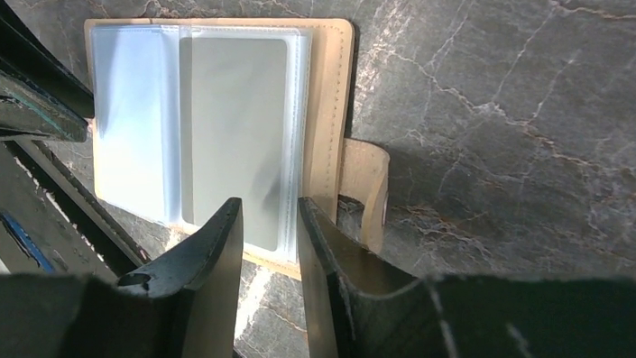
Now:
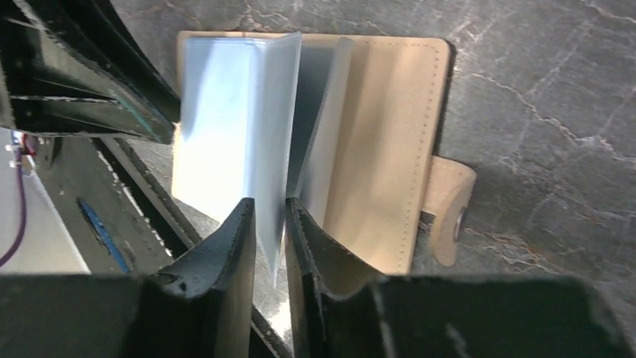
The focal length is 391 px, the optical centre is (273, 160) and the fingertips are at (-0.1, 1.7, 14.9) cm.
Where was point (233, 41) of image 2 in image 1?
[140, 28]
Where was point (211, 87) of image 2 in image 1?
[123, 78]
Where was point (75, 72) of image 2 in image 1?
out of view
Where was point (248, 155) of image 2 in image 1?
[167, 149]
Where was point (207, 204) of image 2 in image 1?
[133, 202]
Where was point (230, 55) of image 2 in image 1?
[138, 44]
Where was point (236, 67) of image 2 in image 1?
[146, 56]
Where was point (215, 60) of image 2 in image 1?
[123, 50]
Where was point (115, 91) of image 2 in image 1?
[11, 88]
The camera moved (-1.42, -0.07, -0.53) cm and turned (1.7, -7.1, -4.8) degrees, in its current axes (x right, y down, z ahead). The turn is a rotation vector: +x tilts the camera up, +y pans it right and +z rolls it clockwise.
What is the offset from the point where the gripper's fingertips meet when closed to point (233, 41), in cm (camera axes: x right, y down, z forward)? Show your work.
Match in image 1: (140, 28)
Lens distortion: small
Without the rotation = (140, 28) rotated by (-1.7, 7.1, 4.8) degrees = (203, 37)
Parallax in x = 203 - 233 = -30 px
Pixels from centre = 203 - 273 = -70 px
Depth = (focal length × move right - pixels from centre × move ahead) / parallax = (391 × (-1.42) - (-70) × (-0.53)) / (-30) = (-555.22 - 37.1) / (-30) = -592.32 / (-30) = 19.7 cm
Right of the camera = (x - centre x) × depth / focal length = (233 - 273) × 19.7 / 391 = -2.0 cm
Down from the camera = (y - centre y) × depth / focal length = (41 - 160) × 19.7 / 391 = -6.0 cm
Offset = (right, down, depth) - fingertips = (-2.0, -6.0, 19.7) - (-0.1, 1.7, 14.9) = (-1.9, -7.7, 4.8) cm
Would closing now pinch that exact spot? no
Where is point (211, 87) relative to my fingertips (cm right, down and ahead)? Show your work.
Match in image 1: (123, 78)
Lens distortion: small
Without the rotation = (123, 78) rotated by (-1.7, 7.1, 4.8) degrees = (183, 83)
Parallax in x = 183 - 211 = -28 px
Pixels from centre = 183 - 273 = -90 px
Depth = (focal length × move right - pixels from centre × move ahead) / parallax = (391 × (-1.42) - (-90) × (-0.53)) / (-28) = (-555.22 - 47.7) / (-28) = -602.92 / (-28) = 21.5 cm
Right of the camera = (x - centre x) × depth / focal length = (211 - 273) × 21.5 / 391 = -3.4 cm
Down from the camera = (y - centre y) × depth / focal length = (87 - 160) × 21.5 / 391 = -4.0 cm
Offset = (right, down, depth) - fingertips = (-3.4, -4.0, 21.5) - (-0.1, 1.7, 14.9) = (-3.3, -5.7, 6.6) cm
Would closing now pinch that exact spot? no
